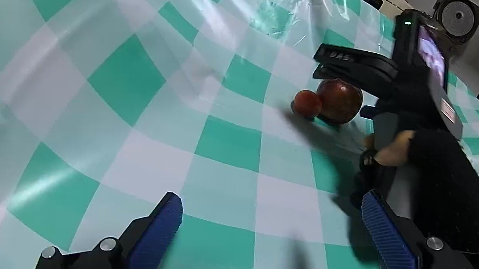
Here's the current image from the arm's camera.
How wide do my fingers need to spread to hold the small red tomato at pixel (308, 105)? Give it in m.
Around 0.036 meters across.
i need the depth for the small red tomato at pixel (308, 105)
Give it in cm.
Depth: 29.3 centimeters.
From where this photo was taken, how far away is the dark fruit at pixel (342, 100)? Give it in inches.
That's 11.7 inches.
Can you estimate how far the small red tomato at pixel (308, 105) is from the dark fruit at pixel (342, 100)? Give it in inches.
I get 1.8 inches.
